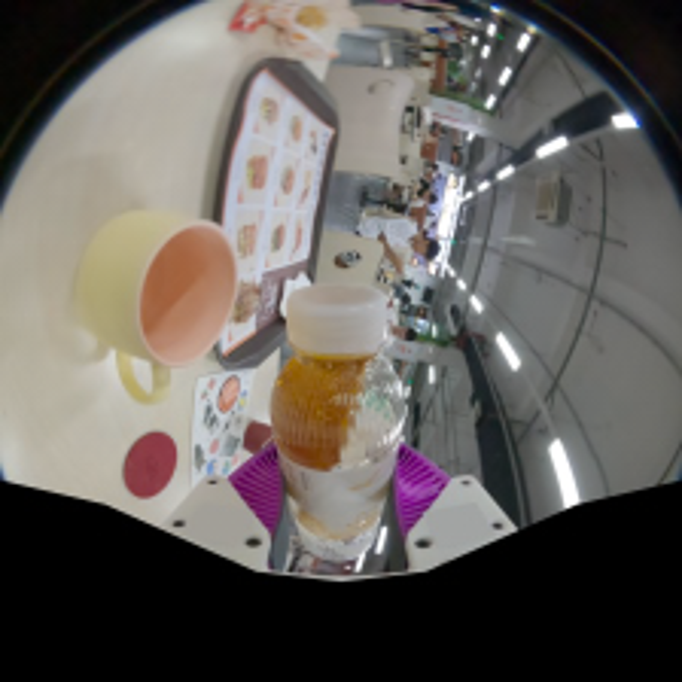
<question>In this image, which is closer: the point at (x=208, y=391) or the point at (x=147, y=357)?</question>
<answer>Of the point at (x=208, y=391) and the point at (x=147, y=357), the one in front from the camera's view is the point at (x=147, y=357).</answer>
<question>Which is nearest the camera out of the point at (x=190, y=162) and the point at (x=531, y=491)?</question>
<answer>The nearer to the camera, of the point at (x=190, y=162) and the point at (x=531, y=491), is the point at (x=190, y=162).</answer>
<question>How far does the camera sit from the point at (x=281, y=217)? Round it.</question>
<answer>From the lens, the point at (x=281, y=217) is about 14 inches away.</answer>
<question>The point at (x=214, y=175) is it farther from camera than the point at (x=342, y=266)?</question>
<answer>No</answer>
